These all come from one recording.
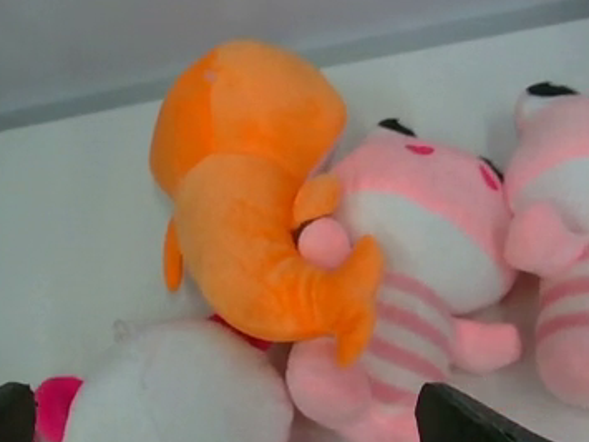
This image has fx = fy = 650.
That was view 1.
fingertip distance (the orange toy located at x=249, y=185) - 20.0 cm
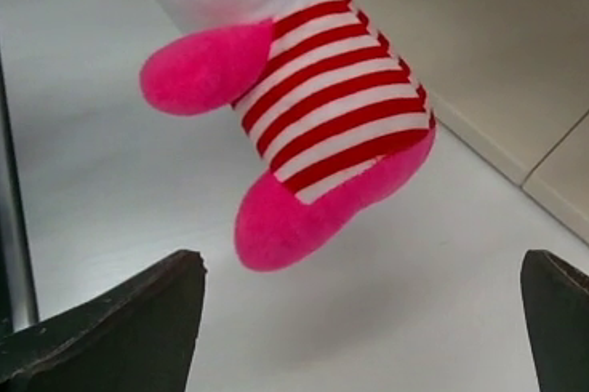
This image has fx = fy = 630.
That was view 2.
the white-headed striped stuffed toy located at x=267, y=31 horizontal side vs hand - left
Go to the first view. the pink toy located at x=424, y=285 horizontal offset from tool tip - right: 9.6 cm
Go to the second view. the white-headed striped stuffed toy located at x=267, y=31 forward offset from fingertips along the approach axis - 11.6 cm
